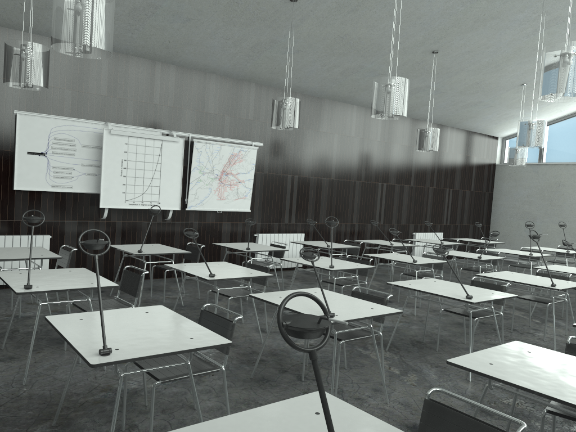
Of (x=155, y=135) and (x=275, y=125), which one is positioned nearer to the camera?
(x=275, y=125)

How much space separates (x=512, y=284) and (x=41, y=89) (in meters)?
8.11

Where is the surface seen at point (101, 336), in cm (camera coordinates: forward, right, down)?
(251, -94, 61)

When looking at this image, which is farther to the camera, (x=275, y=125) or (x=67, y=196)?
(x=67, y=196)

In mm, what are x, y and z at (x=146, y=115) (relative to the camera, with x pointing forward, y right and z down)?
(7324, -2077, -1474)

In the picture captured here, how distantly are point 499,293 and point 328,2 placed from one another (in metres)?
4.27

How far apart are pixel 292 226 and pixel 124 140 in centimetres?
351

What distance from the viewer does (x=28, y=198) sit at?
6.42m

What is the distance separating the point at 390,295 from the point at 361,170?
663 centimetres

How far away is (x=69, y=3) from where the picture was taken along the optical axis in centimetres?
301

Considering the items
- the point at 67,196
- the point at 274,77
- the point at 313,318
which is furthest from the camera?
the point at 274,77

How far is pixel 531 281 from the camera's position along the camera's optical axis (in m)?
5.19

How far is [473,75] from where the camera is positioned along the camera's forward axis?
922 cm

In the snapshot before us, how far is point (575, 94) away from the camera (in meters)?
3.64

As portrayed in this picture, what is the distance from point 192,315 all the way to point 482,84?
24.2 ft

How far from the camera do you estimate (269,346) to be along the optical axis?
15.2 feet

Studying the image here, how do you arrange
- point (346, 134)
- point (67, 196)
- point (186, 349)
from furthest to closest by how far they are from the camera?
point (346, 134)
point (67, 196)
point (186, 349)

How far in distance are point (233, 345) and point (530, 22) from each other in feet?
21.7

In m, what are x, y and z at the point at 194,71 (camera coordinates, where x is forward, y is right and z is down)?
(7.77, -1.46, -2.25)

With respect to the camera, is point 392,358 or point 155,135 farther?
point 155,135

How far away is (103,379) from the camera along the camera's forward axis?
11.9ft

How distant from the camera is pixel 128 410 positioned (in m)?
3.18

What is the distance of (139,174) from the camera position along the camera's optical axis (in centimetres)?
708
